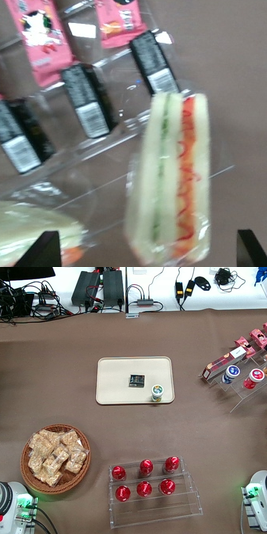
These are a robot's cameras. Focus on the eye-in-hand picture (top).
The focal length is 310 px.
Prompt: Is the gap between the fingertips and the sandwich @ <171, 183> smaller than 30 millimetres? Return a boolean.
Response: false

